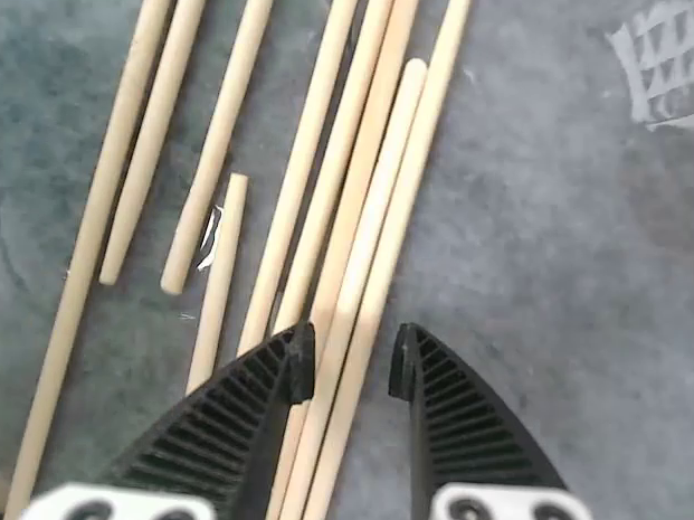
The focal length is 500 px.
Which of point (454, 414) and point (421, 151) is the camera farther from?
point (421, 151)
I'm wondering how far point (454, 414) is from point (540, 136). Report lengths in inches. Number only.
2.9
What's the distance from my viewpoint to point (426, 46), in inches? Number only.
5.0
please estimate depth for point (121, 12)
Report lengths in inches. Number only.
5.2
